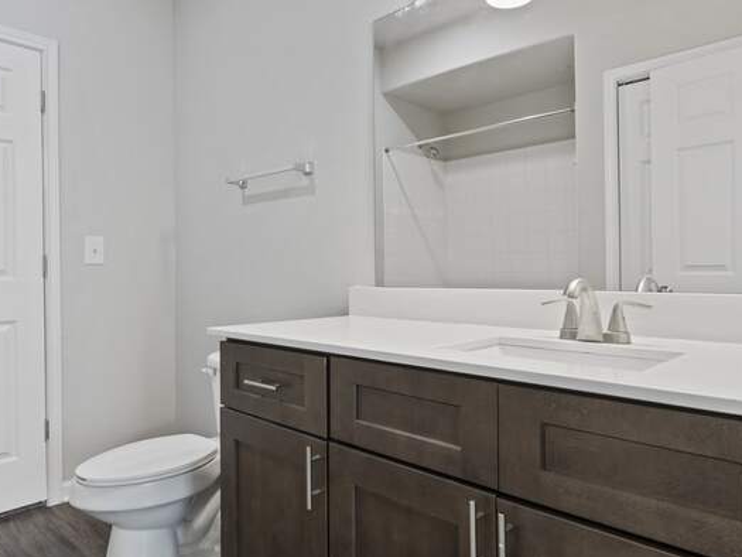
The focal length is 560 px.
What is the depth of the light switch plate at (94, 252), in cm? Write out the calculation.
Edges: (94, 235), (94, 265)
Real span ≈ 12.8 cm
Span in the image = 265 − 235 = 30 px
Distance from the camera = focal length × real span / span in the image = 560 × 12.8 / 30 = 238.9 cm
